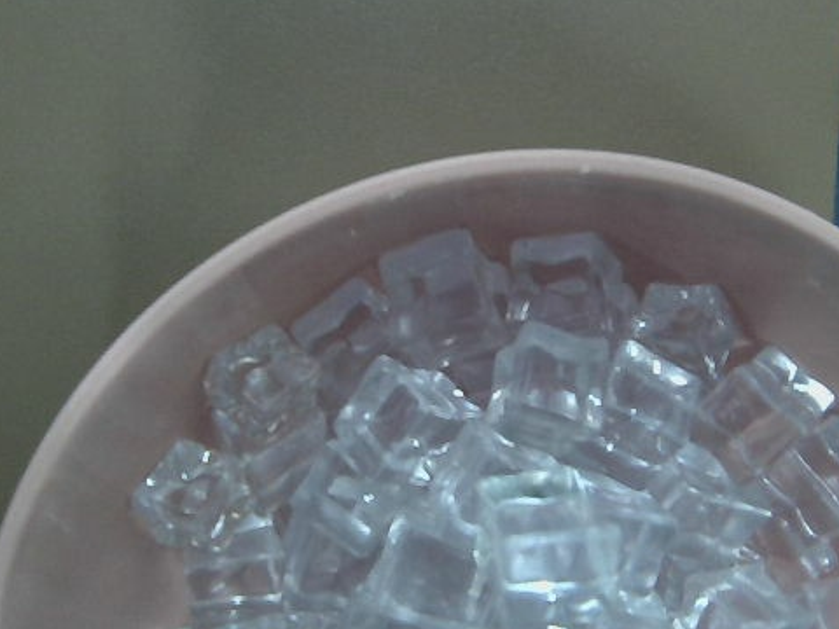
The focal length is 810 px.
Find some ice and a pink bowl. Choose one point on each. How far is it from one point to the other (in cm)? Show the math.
Ice: pixel (568, 287), depth ≈ 18.5 cm
Pink bowl: pixel (79, 586), depth ≈ 16.1 cm
Offset across the image ≈ 11.8 cm
Depth offset = 18.5 - 16.1 = 2.4 cm
Distance = √(offset across the image² + depth offset²) = √(11.8² + 2.4²) = 12.0 cm
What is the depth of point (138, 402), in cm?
15.3
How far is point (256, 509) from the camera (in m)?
0.189
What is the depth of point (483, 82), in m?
0.228
